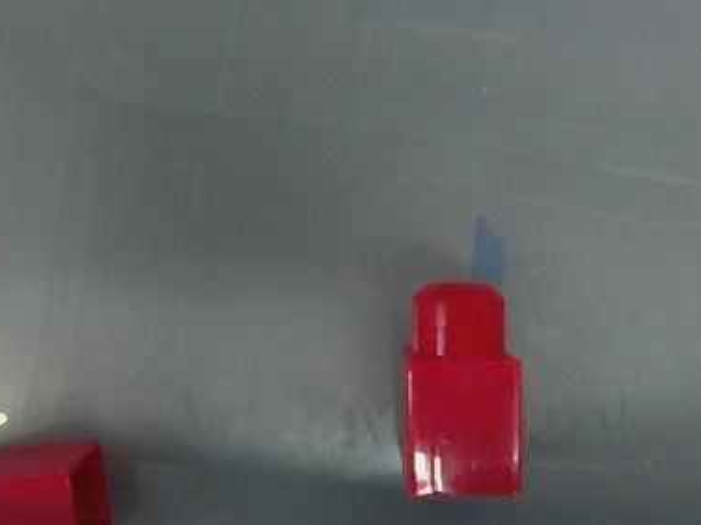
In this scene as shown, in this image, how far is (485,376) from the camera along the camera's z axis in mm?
230

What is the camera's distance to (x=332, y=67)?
0.26 meters

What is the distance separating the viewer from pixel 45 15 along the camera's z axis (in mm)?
263

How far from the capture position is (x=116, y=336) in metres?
0.27

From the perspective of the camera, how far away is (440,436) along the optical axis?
0.23 m

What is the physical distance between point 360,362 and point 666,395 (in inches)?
3.81

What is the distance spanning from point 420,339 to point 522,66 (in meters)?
0.09

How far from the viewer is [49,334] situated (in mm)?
269

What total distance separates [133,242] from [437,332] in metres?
0.10

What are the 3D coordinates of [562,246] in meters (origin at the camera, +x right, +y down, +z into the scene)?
(0.066, -0.005, 0.265)

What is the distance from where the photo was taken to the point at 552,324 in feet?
0.87

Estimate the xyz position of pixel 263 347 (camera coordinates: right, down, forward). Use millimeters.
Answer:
(-26, 26, 268)

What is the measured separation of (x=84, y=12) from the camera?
0.861 ft

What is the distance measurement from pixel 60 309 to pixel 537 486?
15.7cm

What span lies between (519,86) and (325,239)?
0.250 ft

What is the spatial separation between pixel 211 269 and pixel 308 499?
0.255ft

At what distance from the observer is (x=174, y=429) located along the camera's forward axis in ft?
0.89

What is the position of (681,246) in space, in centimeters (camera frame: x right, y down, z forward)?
(10.3, -0.5, 26.4)
